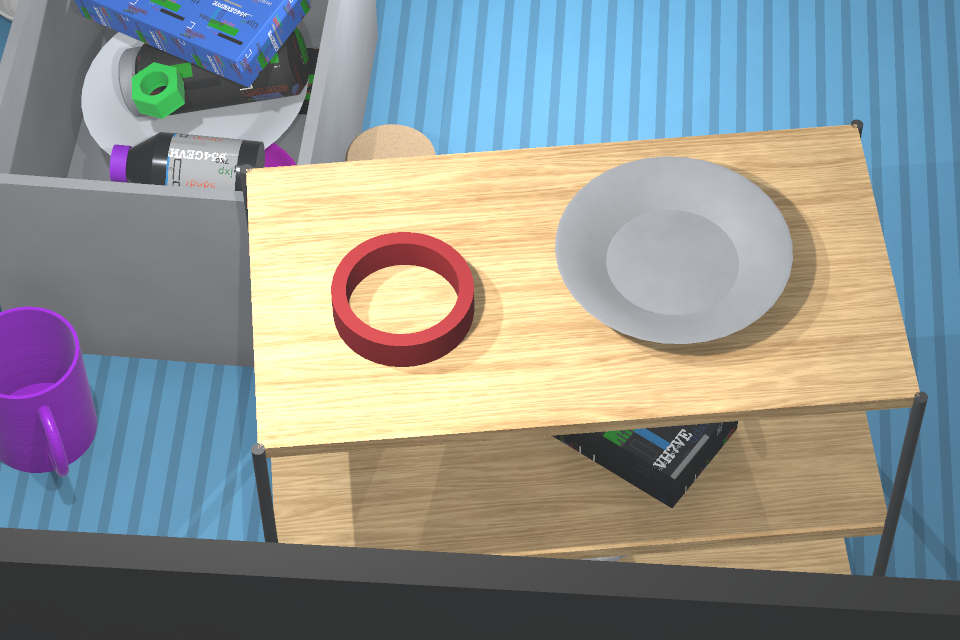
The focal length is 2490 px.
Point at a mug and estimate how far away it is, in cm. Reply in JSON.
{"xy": [52, 412], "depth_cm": 194.7}
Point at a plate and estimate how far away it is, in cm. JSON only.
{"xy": [673, 250], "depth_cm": 170.6}
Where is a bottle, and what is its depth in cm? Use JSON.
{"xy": [186, 161], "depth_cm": 198.2}
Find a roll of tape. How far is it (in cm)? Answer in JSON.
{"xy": [394, 255], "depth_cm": 169.6}
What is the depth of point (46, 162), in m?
2.107
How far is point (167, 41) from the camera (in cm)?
203.5
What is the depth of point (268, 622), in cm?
129.5
